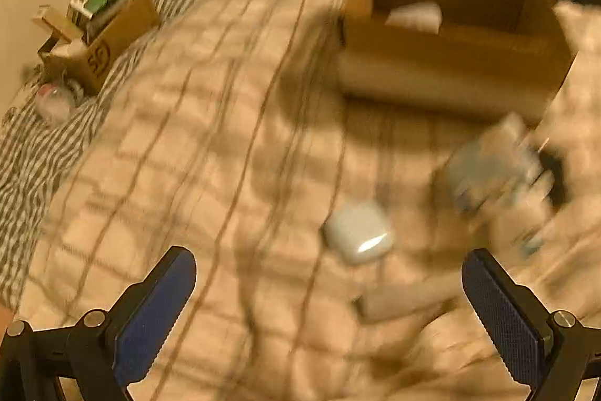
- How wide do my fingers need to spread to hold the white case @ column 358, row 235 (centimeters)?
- about 5.2 cm
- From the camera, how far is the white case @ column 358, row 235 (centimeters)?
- about 24.8 cm
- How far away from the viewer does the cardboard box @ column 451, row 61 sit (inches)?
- about 10.1 in
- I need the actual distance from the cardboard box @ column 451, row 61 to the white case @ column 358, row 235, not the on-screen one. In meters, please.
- about 0.165 m
